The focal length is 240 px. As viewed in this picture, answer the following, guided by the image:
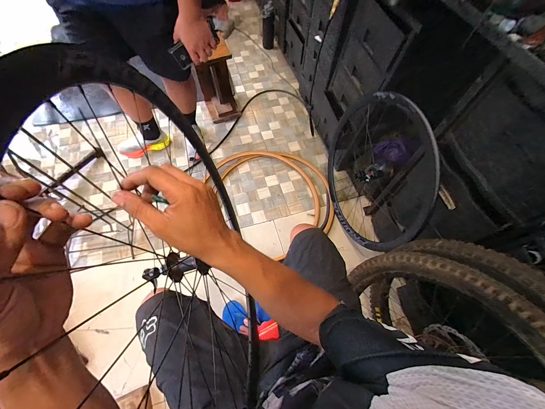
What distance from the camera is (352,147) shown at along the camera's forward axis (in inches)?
47.67

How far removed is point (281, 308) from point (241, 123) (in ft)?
4.59

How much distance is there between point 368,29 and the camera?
0.94m

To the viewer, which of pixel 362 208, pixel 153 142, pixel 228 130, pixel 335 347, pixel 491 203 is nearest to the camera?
pixel 335 347

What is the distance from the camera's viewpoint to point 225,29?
194.6 centimetres

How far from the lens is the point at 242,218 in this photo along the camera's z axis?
4.094 feet

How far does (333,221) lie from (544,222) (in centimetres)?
76.8

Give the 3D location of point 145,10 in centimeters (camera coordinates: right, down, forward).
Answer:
(-39.2, -59.9, 75.0)

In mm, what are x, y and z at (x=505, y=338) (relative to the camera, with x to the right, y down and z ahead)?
(518, 297, 540)

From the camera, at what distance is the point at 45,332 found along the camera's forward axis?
0.20m

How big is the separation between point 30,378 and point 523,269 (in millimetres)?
814

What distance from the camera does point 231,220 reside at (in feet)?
2.25

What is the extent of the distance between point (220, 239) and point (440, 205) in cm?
74.2

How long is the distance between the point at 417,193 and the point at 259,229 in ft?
2.31

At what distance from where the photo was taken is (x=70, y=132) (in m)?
1.43

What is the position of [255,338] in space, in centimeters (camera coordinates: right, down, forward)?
(-4.1, 32.5, 59.0)

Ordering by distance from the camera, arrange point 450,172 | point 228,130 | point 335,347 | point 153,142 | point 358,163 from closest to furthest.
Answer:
1. point 335,347
2. point 450,172
3. point 358,163
4. point 153,142
5. point 228,130

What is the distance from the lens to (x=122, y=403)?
2.745 ft

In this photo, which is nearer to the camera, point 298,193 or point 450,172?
point 450,172

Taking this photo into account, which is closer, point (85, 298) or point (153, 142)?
point (85, 298)

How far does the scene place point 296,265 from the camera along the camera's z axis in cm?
65.2

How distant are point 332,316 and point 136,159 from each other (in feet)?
4.53

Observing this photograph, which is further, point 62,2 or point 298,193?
point 298,193
